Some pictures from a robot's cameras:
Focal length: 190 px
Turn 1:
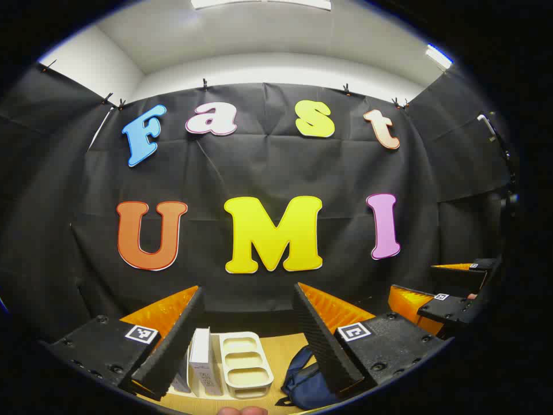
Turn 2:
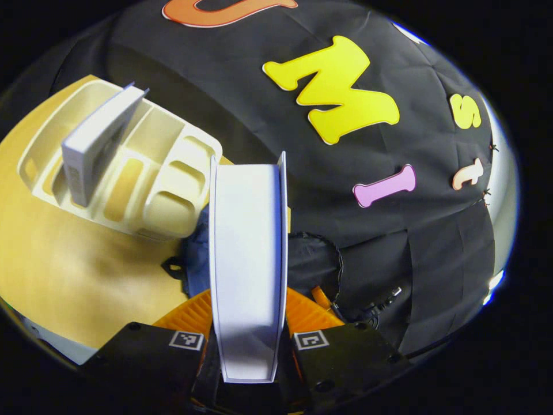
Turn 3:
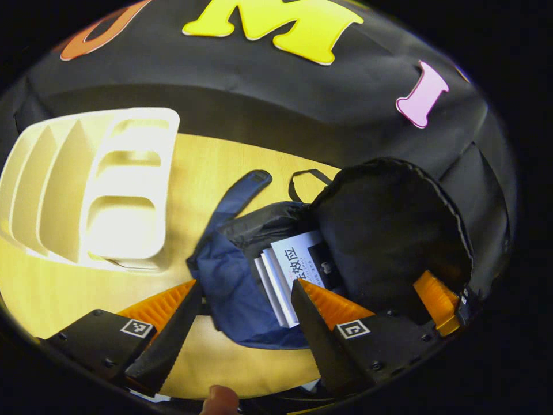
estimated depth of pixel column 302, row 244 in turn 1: 0.581 meters
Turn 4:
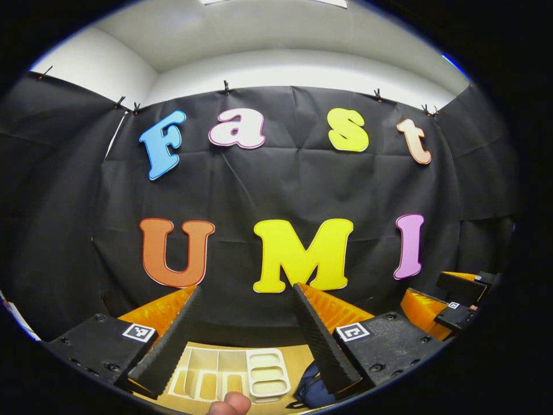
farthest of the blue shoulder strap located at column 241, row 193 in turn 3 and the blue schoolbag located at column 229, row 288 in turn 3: the blue shoulder strap
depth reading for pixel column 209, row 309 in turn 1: 0.501 meters
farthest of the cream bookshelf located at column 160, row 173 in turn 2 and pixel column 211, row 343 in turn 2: the cream bookshelf located at column 160, row 173 in turn 2
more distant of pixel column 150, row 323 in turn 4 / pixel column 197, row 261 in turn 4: pixel column 197, row 261 in turn 4
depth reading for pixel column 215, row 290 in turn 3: 0.235 meters
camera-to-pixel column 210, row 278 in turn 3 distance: 0.242 meters
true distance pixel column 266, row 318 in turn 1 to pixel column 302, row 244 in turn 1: 0.325 meters
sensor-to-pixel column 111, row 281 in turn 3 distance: 0.187 meters
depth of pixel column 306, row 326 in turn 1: 0.099 meters
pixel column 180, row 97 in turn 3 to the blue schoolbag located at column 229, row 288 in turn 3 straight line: 0.462 meters
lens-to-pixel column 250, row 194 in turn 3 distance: 0.389 meters
